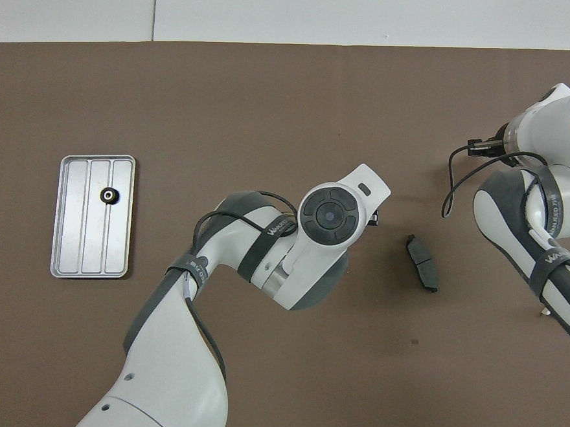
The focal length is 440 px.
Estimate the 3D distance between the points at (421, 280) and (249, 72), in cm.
55.1
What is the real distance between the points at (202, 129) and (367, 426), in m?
0.66
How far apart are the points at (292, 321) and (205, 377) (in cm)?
44.0
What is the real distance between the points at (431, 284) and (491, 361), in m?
0.19
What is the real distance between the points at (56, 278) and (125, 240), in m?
0.15
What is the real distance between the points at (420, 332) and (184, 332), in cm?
52.9
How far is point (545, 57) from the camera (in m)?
0.93
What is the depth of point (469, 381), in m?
0.84
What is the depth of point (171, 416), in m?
0.38
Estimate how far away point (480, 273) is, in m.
0.86
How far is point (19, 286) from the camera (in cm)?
85.0
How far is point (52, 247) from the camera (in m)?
0.85
